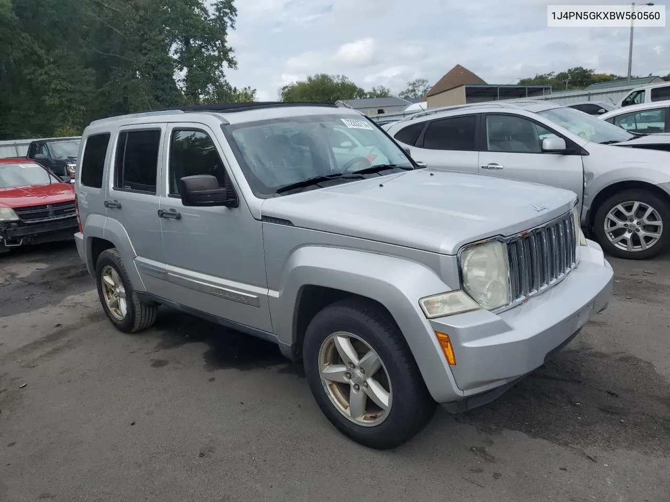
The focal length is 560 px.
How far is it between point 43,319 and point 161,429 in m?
3.25

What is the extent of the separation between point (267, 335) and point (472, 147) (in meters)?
4.59

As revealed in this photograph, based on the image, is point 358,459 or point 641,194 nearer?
point 358,459

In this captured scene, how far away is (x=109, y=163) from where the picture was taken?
16.4ft

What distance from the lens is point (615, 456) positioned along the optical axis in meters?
2.91

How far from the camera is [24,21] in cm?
3234

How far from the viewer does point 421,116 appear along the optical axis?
790 cm

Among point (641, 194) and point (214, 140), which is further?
point (641, 194)

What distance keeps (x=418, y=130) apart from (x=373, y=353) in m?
5.37

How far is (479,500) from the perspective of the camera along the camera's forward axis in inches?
105

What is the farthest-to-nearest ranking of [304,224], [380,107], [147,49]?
1. [380,107]
2. [147,49]
3. [304,224]

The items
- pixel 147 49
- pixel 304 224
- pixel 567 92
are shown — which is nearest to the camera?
pixel 304 224

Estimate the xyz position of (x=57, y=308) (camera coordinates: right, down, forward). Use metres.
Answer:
(-3.16, 0.65, 6.43)

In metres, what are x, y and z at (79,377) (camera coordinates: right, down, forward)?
(-2.02, 1.00, 4.46)

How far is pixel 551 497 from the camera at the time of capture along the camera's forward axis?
2.65m

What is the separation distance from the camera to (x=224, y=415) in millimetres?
3654

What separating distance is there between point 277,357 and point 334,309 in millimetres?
1591

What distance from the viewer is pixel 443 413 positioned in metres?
3.49

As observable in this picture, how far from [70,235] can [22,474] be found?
6974 mm

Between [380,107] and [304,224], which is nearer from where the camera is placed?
[304,224]

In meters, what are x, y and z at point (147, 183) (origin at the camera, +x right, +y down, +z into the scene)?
(-1.50, -0.54, 4.51)

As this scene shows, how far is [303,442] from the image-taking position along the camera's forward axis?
10.8ft

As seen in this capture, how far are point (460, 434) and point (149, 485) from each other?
1.74m
